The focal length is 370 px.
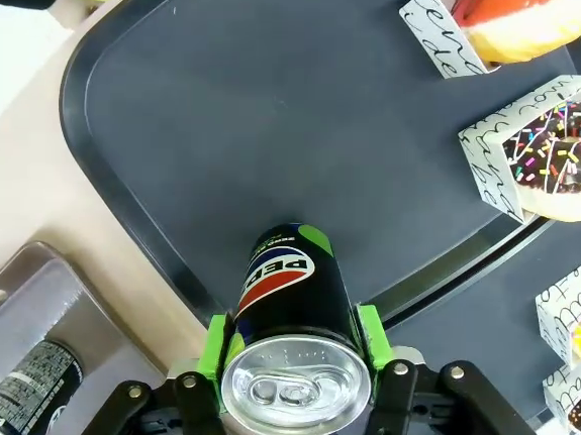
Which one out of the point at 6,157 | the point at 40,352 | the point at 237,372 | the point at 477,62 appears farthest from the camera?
the point at 40,352

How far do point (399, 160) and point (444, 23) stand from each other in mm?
90

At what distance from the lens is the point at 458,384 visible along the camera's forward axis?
102mm

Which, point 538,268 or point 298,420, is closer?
point 298,420

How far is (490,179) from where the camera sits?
194mm

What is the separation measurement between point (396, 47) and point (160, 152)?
0.157 metres

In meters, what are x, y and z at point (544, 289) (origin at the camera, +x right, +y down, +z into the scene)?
(0.211, 0.060, 0.250)

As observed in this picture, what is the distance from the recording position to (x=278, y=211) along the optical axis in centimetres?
22.6

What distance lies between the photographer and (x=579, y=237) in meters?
0.236

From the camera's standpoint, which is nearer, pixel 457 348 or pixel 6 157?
pixel 6 157

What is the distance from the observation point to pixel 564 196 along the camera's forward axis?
139 millimetres

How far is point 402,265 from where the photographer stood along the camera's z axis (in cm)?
23.9

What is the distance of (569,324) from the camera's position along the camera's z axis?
0.686ft

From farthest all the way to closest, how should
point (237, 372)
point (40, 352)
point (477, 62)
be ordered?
point (40, 352) > point (477, 62) > point (237, 372)

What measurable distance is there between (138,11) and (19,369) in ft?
0.881

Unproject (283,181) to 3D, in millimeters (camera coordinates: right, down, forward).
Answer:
(-4, -22, 220)

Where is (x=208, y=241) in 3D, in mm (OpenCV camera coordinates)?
(-53, 16, 232)

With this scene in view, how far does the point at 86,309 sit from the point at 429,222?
260 mm

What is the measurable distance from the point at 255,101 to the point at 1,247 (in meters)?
0.238

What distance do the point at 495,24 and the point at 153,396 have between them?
0.196 metres

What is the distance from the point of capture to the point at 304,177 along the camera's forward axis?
220 millimetres

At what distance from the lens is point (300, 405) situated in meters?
0.122

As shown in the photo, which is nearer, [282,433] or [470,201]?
[282,433]
